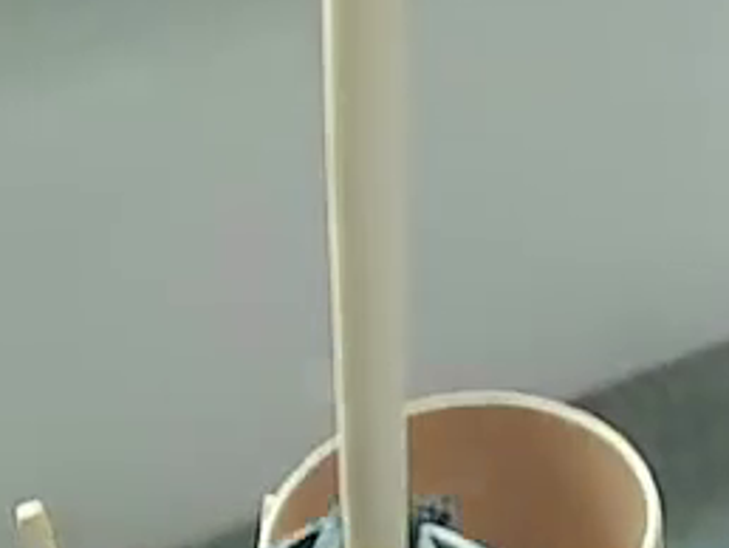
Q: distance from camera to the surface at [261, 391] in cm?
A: 53 cm
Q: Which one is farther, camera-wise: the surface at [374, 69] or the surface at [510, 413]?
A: the surface at [510, 413]
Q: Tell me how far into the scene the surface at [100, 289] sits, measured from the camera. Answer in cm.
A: 49 cm
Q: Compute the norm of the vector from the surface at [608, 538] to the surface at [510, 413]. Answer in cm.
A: 3 cm
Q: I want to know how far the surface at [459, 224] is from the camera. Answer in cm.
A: 54 cm
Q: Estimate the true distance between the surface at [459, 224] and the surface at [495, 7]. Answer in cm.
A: 9 cm
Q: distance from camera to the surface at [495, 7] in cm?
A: 50 cm
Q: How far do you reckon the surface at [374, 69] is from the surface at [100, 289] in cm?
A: 40 cm
